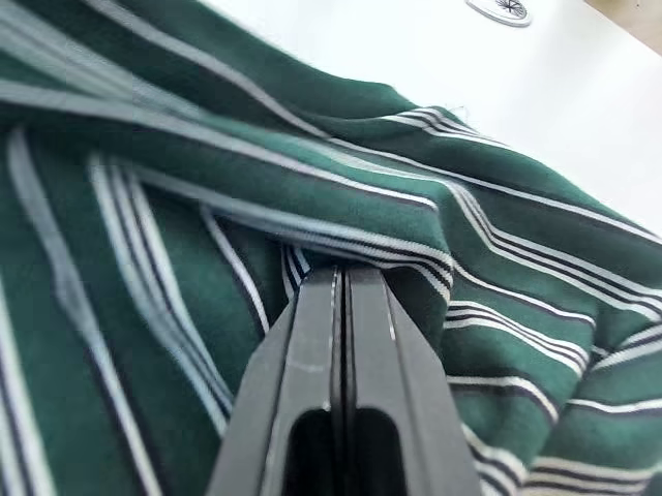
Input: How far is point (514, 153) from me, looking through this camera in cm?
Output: 12.1 cm.
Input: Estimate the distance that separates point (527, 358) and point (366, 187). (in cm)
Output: 6.8 cm.
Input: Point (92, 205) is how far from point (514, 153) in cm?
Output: 14.2 cm.
